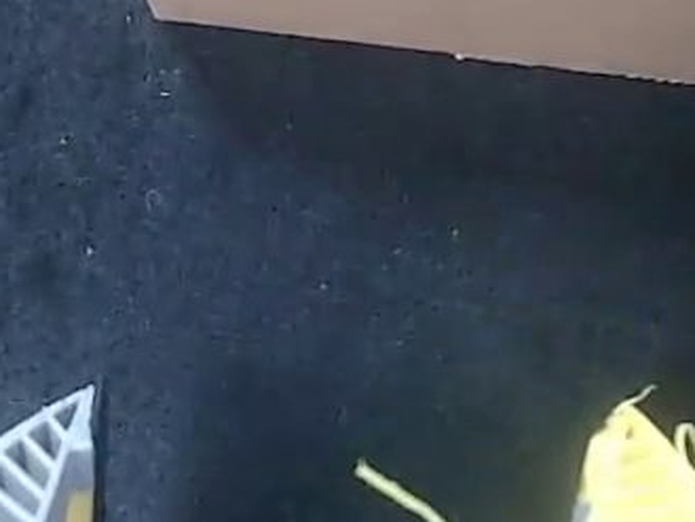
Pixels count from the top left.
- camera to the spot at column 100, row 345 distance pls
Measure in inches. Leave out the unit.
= 6.4
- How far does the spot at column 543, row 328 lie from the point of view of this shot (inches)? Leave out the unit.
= 6.4
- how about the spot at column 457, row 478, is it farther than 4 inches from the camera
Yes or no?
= yes
